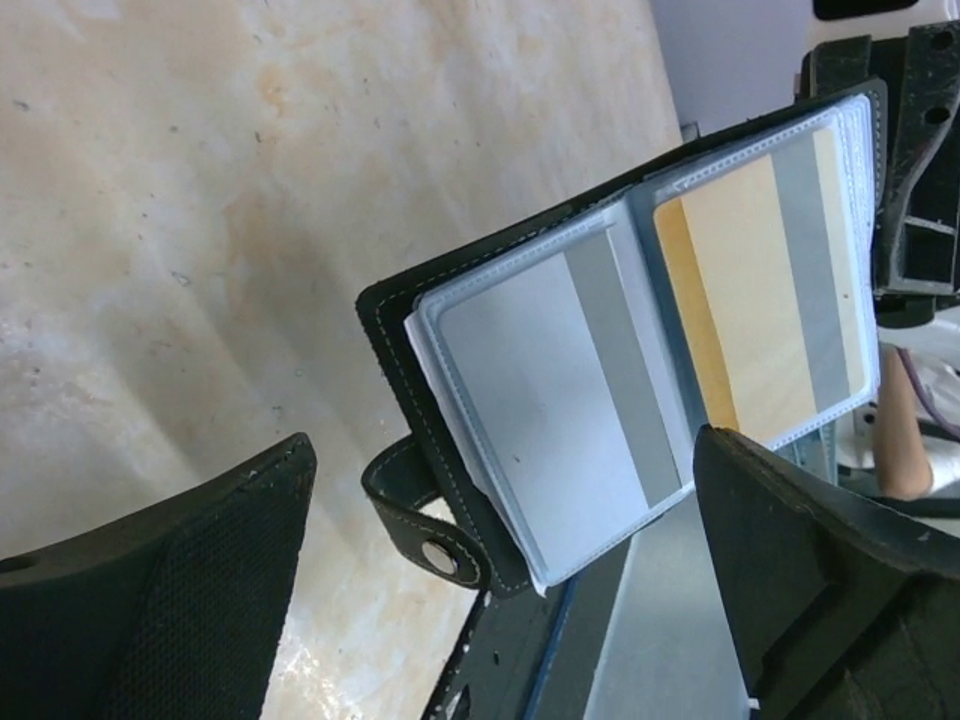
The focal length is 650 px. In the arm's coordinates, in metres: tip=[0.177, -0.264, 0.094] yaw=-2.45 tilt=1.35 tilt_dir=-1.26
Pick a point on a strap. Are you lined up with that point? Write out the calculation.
Strap: at (398, 480)
Spot straight below the gripper: (485, 446)
Error right in the picture ≈ -0.004 m
Error up in the picture ≈ -0.007 m
Picture right, in the arm's axes = (cos(yaw), sin(yaw)) = (cos(-2.45), sin(-2.45)) = (-0.770, -0.638)
Picture up, in the arm's axes = (-sin(yaw), cos(yaw)) = (0.638, -0.770)
Move = error right · picture right + error up · picture up = -0.004 · (-0.770, -0.638) + (-0.007) · (0.638, -0.770) = (-0.001, 0.008) m
Goal = tip + move = (0.177, -0.264) + (-0.001, 0.008) = (0.176, -0.256) m
Length of the move = √((-0.001)² + 0.008²) = 0.008 m
Lined up (within 0.02 m)? 0.008 < 0.02, so yes
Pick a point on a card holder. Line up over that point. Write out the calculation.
Card holder: at (464, 551)
Spot straight below the gripper: (485, 446)
Error right in the picture ≈ 0.004 m
Error up in the picture ≈ -0.024 m
Picture right, in the arm's axes = (cos(yaw), sin(yaw)) = (cos(-2.45), sin(-2.45)) = (-0.770, -0.638)
Picture up, in the arm's axes = (-sin(yaw), cos(yaw)) = (0.638, -0.770)
Move = error right · picture right + error up · picture up = 0.004 · (-0.770, -0.638) + (-0.024) · (0.638, -0.770) = (-0.018, 0.016) m
Goal = tip + move = (0.177, -0.264) + (-0.018, 0.016) = (0.159, -0.248) m
Length of the move = √((-0.018)² + 0.016²) = 0.024 m
Lined up before the move (within 0.02 m)? 0.024 ≥ 0.02, so no
